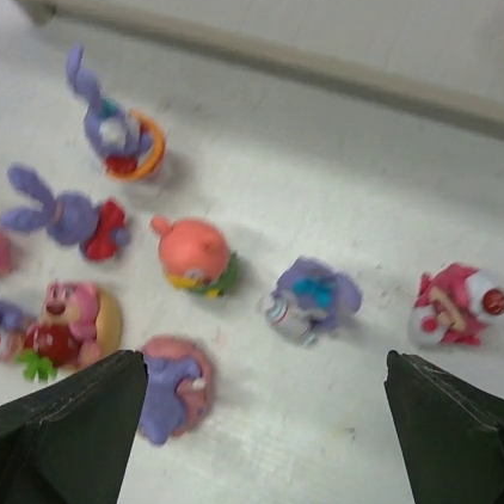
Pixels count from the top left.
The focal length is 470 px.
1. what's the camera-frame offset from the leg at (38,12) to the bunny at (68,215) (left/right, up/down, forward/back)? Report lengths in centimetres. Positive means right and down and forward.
6.4, 17.8, -9.1
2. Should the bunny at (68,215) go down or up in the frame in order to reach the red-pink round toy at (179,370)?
down
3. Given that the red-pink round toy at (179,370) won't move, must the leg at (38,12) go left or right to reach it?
right
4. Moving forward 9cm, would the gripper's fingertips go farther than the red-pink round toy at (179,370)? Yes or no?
yes
